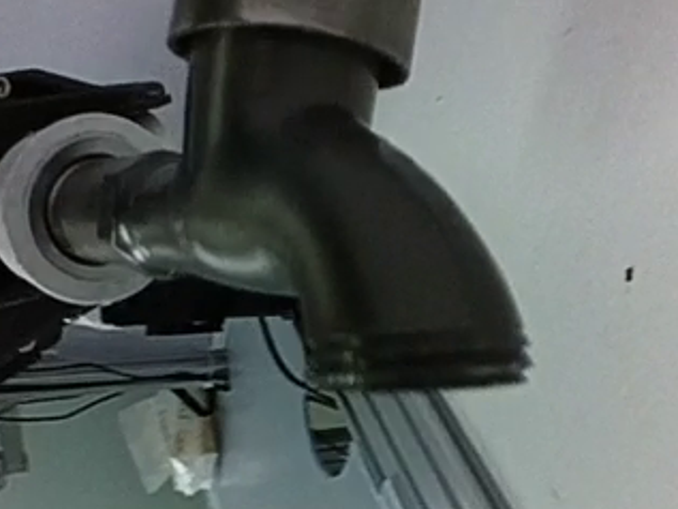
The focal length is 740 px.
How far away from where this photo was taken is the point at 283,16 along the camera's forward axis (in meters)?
0.078

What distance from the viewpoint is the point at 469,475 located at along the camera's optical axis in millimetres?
374

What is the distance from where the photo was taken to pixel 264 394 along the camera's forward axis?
0.717m

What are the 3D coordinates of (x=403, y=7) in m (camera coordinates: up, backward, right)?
(0.029, -0.083, 0.007)

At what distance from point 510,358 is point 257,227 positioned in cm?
2.8

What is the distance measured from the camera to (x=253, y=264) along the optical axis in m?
0.076

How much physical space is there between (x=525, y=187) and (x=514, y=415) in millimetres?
111

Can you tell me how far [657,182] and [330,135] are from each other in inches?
8.74

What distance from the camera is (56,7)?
575 millimetres

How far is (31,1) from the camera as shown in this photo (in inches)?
22.26

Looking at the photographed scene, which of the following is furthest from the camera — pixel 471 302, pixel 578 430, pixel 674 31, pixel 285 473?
pixel 285 473

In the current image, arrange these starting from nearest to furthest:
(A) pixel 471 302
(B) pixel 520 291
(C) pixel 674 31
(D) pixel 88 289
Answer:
1. (A) pixel 471 302
2. (D) pixel 88 289
3. (C) pixel 674 31
4. (B) pixel 520 291

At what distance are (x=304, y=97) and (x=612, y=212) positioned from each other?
233mm

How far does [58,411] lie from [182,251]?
2.634ft

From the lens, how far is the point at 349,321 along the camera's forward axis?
0.060 metres

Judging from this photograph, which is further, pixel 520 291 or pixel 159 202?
pixel 520 291

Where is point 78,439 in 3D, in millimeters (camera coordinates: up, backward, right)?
(-379, -1451, -552)

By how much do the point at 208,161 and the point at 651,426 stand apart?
0.236m

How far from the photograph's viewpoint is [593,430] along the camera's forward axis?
292mm

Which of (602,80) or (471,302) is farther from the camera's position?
(602,80)

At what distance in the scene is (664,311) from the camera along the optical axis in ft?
0.841

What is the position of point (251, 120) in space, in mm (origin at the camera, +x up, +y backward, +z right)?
(15, -79, -10)

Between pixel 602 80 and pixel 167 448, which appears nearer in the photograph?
pixel 602 80
